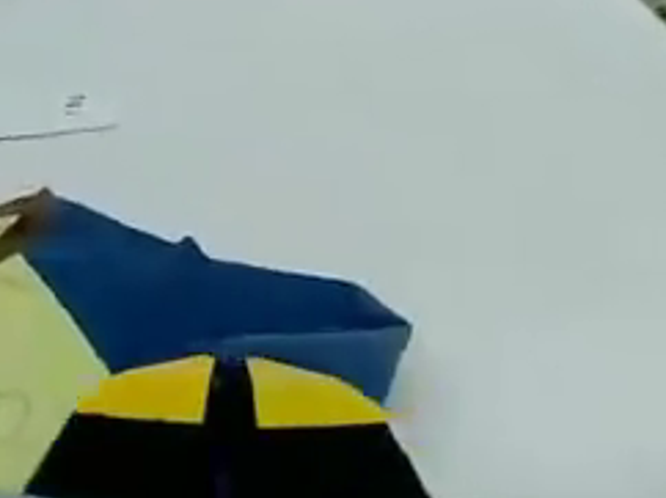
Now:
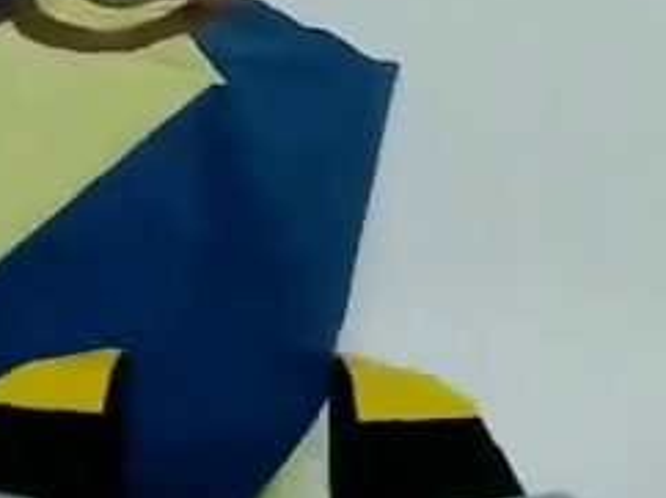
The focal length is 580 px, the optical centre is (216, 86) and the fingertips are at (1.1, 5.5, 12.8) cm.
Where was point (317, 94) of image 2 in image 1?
[136, 293]
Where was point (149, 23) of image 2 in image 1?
out of view
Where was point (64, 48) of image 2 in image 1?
out of view
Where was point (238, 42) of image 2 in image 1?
[64, 255]
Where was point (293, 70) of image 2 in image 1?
[117, 271]
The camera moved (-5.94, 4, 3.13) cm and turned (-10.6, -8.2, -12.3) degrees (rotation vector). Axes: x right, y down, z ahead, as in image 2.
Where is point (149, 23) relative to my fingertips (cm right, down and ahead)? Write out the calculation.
Same point in image 1: out of view, so can't triangulate
Depth: about 30.3 cm
Right of the camera = (x - centre x) * depth / focal length = (149 - 216) * 30.3 / 580 = -3.5 cm
Down from the camera = (y - centre y) * depth / focal length = (23 - 86) * 30.3 / 580 = -3.3 cm
From the fingertips = (right, down, depth) - fingertips = (-3.5, -3.3, 30.3) - (1.1, 5.5, 12.8) = (-4.6, -8.8, 17.5) cm
Is that point where the fingertips would close? no
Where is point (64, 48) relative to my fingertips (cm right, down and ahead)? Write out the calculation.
Same point in image 1: out of view, so can't triangulate
Depth: about 29.5 cm
Right of the camera: about -7.9 cm
Down from the camera: about -2.0 cm
From the fingertips = (right, down, depth) - fingertips = (-7.9, -2.0, 29.5) - (1.1, 5.5, 12.8) = (-9.0, -7.5, 16.7) cm
Is that point where the fingertips would close? no
